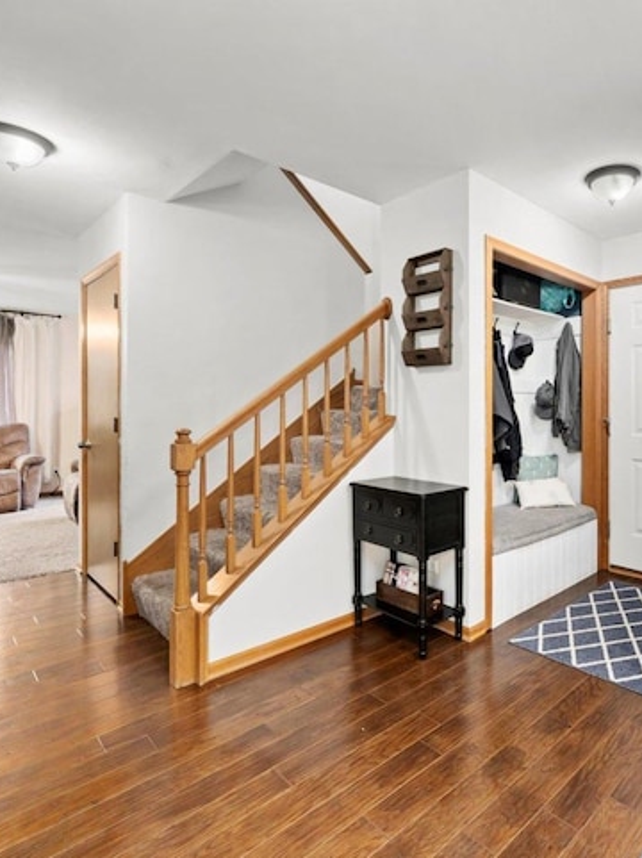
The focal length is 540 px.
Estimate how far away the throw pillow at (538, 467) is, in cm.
407.0
